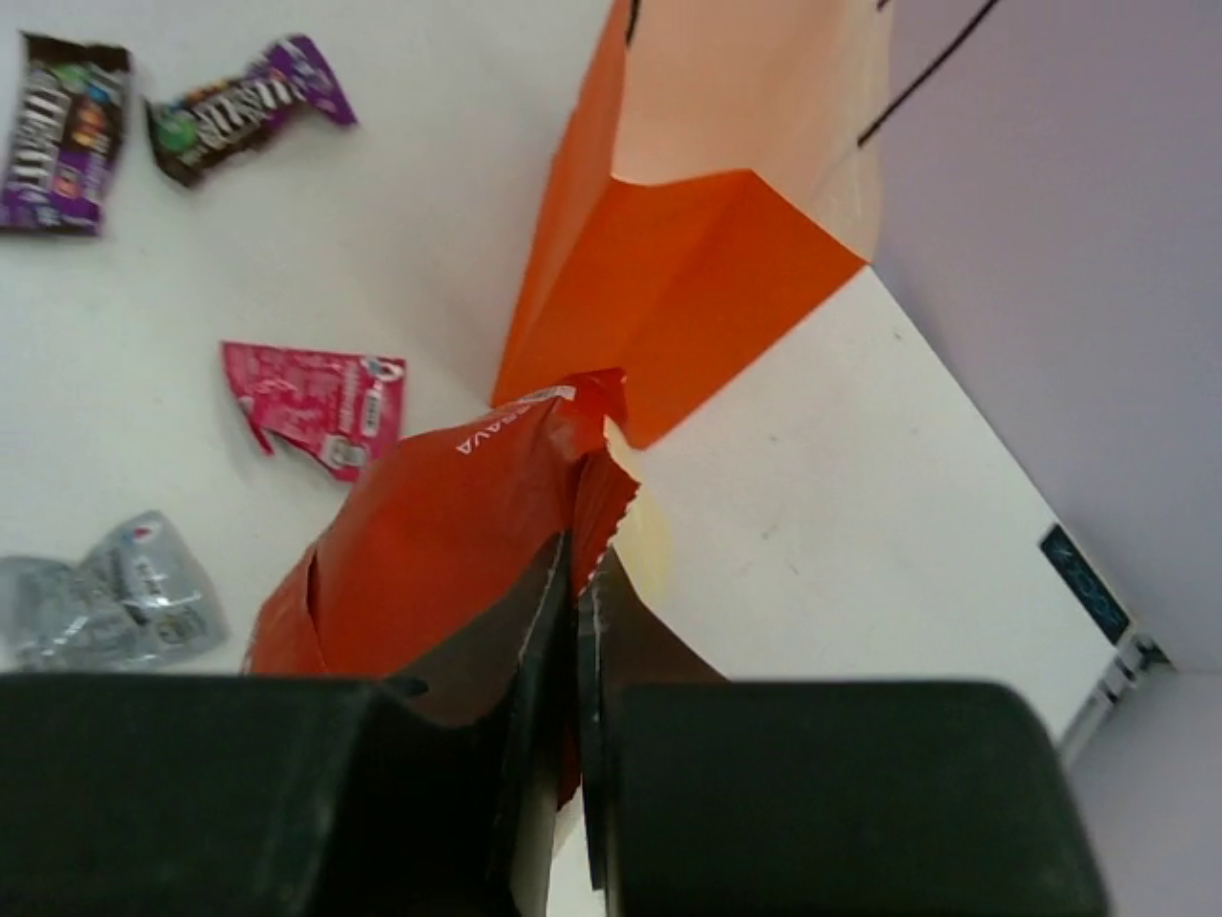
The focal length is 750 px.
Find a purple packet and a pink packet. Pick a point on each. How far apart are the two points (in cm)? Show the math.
Purple packet: pixel (65, 142), depth: about 43.0 cm
Pink packet: pixel (333, 405), depth: about 45.3 cm
Offset across the image: about 21.3 cm
Depth offset = 45.3 - 43.0 = 2.3 cm
Straight-line distance = sqrt(offset across the image^2 + depth offset^2) = sqrt(21.3^2 + 2.3^2) = 21.4 cm
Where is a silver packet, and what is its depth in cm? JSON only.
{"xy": [134, 610], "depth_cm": 38.6}
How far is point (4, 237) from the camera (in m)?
0.426
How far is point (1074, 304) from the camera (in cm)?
52.9
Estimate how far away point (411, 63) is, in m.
0.536
